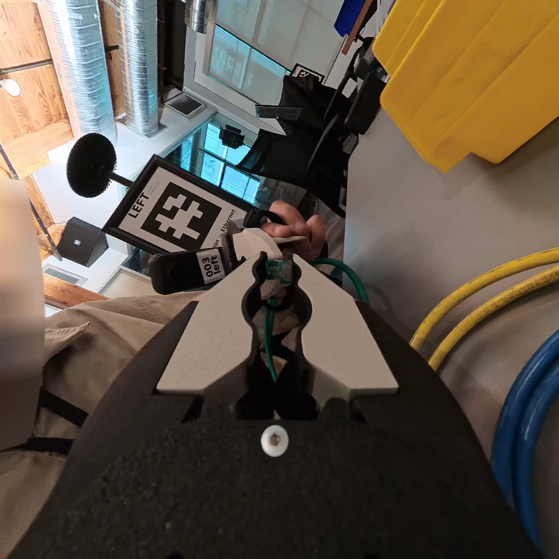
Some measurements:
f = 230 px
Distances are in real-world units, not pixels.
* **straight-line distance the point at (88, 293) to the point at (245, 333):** 105 inches
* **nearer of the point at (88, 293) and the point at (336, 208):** The point at (336, 208)
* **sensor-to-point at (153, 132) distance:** 136 inches
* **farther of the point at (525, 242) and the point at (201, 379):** The point at (525, 242)
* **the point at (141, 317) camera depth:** 18 inches
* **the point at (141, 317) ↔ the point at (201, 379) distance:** 18 inches
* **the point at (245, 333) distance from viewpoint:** 3 inches
